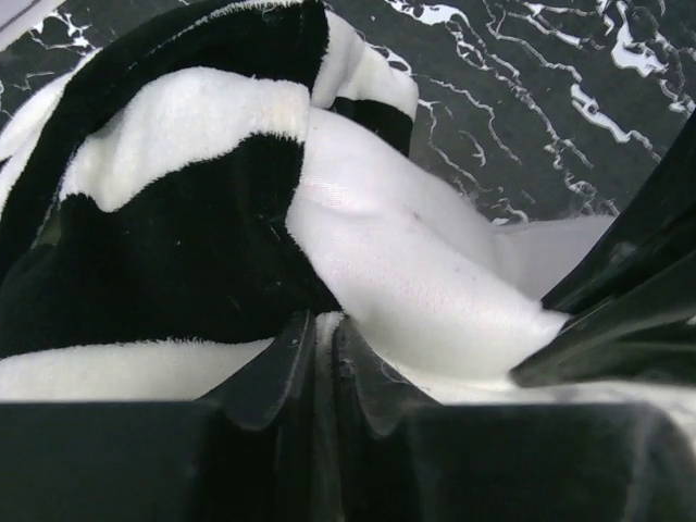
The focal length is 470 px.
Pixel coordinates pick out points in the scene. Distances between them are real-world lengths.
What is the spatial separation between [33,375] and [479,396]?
12.6 centimetres

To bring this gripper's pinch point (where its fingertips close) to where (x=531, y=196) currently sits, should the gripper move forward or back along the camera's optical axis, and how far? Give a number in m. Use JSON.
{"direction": "forward", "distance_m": 0.161}

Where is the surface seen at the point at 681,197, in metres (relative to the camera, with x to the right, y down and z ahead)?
(0.079, -0.015, 0.113)

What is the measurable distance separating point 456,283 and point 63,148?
0.13 metres

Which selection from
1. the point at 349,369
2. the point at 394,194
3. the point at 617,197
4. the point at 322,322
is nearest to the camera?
the point at 349,369

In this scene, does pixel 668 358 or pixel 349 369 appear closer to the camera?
pixel 349 369

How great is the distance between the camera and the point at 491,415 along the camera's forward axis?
0.03 meters

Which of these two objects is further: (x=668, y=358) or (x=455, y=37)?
(x=455, y=37)

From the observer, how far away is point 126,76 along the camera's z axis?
0.15 m

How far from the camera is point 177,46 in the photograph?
0.497 ft

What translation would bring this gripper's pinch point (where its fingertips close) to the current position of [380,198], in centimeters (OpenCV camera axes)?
(1.8, -3.9, 0.2)

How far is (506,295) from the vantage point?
0.454 feet

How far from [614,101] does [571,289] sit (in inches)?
9.82

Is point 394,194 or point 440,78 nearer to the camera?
point 394,194

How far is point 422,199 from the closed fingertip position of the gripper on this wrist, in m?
0.05

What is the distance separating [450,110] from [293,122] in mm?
186

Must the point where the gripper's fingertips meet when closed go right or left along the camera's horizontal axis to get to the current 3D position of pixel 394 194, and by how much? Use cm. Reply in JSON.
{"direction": "right", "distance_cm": 2.3}

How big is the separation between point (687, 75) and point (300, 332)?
0.36 meters

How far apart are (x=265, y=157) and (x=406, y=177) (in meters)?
0.05

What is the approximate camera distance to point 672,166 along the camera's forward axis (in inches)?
4.58

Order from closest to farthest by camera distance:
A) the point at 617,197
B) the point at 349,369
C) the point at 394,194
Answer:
the point at 349,369
the point at 394,194
the point at 617,197

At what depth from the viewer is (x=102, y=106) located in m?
0.14

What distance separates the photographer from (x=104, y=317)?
132 millimetres

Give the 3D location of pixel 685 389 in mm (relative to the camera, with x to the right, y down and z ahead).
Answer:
(100, 38, 140)

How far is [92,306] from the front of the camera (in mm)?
131

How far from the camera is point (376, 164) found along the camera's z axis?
0.16 meters

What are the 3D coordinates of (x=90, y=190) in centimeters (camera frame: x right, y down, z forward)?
(-7.9, -2.2, 14.2)
